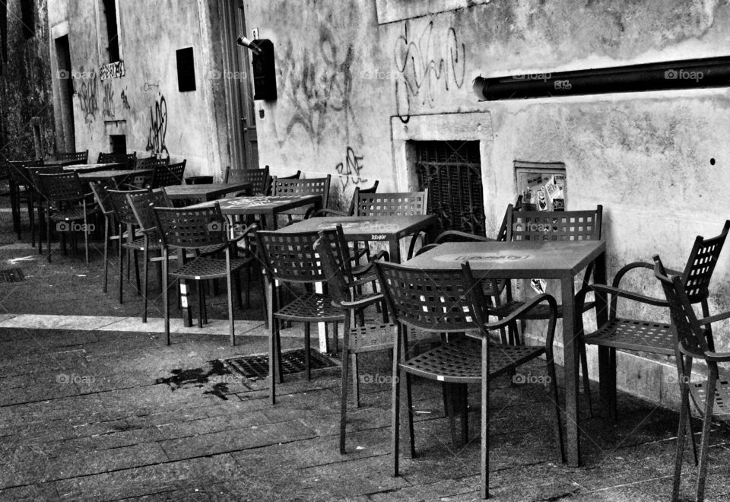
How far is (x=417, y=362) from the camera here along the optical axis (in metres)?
4.63

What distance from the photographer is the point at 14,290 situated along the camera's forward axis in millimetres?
9906

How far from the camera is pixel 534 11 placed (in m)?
6.25

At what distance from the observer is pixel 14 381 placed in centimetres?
653

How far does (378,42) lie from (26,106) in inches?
720

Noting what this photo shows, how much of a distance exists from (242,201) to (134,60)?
8.05 m

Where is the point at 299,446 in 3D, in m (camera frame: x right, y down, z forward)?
(-0.33, 0.99, 5.07)

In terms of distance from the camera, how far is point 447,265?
16.4 ft

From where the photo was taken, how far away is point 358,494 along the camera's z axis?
14.5 ft

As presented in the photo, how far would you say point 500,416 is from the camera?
17.7ft

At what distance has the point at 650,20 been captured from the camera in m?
5.32

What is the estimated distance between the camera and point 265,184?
984 centimetres

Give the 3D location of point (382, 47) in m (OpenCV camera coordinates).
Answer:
(0.14, -1.67, 8.22)

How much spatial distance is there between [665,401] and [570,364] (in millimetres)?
1073

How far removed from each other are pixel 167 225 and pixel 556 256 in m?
3.46

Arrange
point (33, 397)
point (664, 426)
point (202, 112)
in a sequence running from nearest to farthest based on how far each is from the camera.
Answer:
point (664, 426) < point (33, 397) < point (202, 112)

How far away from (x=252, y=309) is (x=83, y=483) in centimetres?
387

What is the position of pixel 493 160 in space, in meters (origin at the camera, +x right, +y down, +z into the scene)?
(0.89, -0.63, 6.89)

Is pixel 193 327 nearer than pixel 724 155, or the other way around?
pixel 724 155

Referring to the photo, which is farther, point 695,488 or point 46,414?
point 46,414

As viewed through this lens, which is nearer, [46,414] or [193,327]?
[46,414]

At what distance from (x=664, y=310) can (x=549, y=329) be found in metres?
1.24

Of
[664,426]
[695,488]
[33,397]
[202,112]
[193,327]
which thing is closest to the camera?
[695,488]
